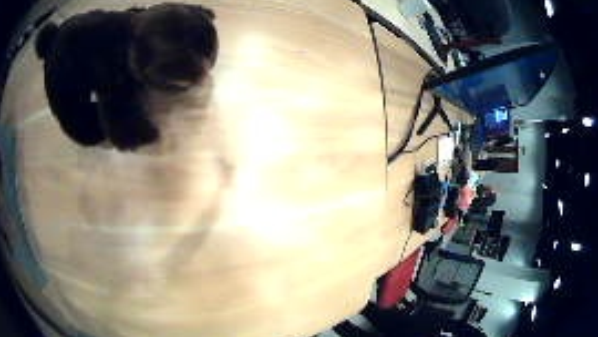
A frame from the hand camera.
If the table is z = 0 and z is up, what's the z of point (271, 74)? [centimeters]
0.0cm
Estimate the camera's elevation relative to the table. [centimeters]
20.3cm
